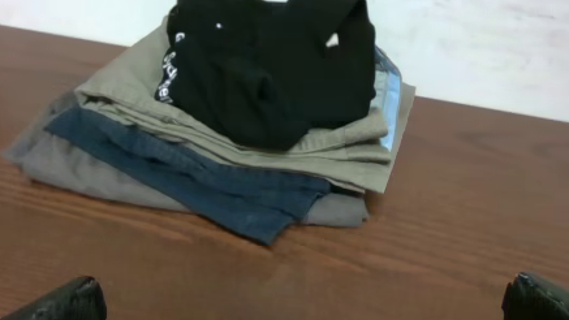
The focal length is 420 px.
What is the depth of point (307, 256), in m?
0.323
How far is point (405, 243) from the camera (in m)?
0.351
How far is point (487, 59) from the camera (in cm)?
57.0
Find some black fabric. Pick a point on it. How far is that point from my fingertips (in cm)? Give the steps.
Where the fingertips would meet: pixel (302, 297), depth ≈ 9.5 cm
Black fabric: pixel (258, 80), depth ≈ 33.7 cm
Forward = object depth - fingertip depth = 33.7 - 9.5 = 24.2 cm
Right of the fingertips ≈ -3.7 cm
Down from the fingertips ≈ -8.7 cm
Distance = √(forward² + right² + down²) = √(24.2² + (-3.7)² + (-8.7)²) = 26.0 cm
